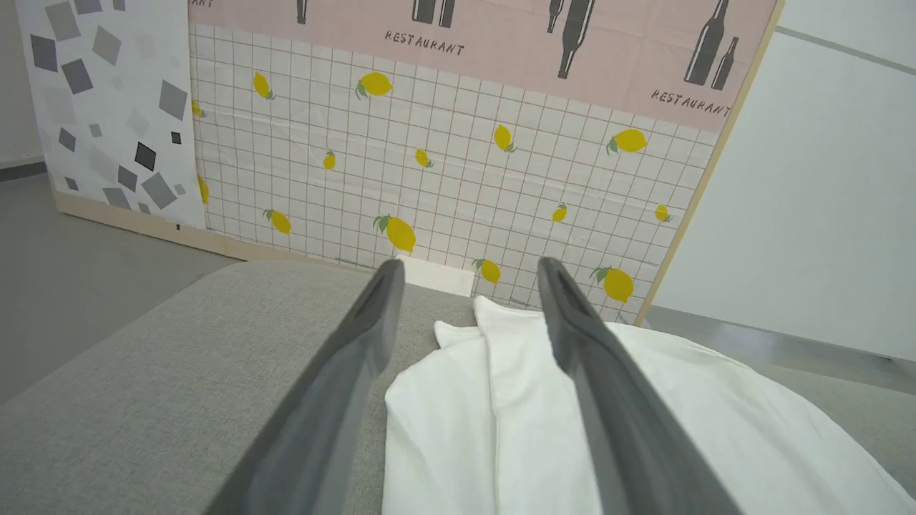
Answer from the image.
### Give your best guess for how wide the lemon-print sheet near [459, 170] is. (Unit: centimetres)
47.1 cm

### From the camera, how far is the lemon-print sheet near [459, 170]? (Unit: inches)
34.4 in

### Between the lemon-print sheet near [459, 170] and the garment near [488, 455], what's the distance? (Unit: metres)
0.715 m

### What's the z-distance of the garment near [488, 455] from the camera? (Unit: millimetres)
241 mm

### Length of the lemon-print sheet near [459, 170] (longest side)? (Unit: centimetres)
127.1 cm

